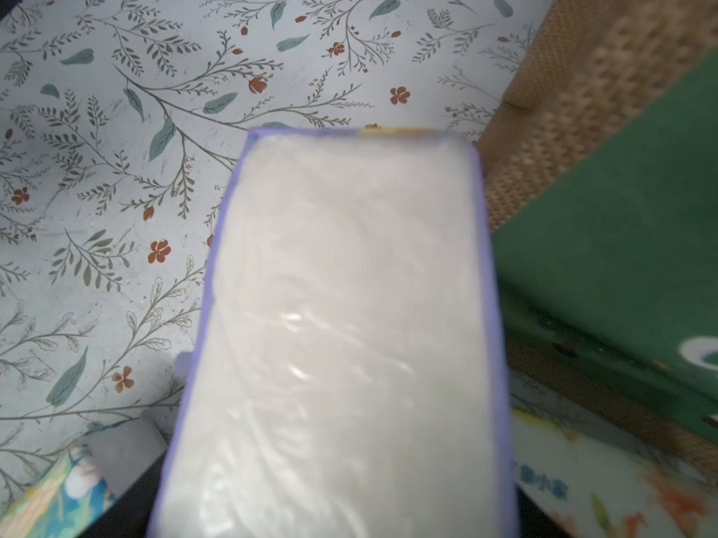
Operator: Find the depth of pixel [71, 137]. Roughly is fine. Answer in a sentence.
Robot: The camera depth at pixel [71, 137] is 0.22 meters.
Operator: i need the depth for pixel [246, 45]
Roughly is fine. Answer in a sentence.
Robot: The camera sees pixel [246, 45] at a depth of 0.25 meters.
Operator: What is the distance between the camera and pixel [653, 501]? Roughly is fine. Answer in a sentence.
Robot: Judging by eye, pixel [653, 501] is 0.11 meters from the camera.
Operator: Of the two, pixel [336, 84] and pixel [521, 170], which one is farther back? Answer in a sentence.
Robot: Given pixel [336, 84] and pixel [521, 170], the farther one from the lens is pixel [336, 84].
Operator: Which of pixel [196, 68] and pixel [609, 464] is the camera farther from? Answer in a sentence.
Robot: Given pixel [196, 68] and pixel [609, 464], the farther one from the lens is pixel [196, 68].
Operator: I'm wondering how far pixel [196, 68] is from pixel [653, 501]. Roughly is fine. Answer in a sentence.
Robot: Measured point to point, pixel [653, 501] and pixel [196, 68] are 0.35 meters apart.
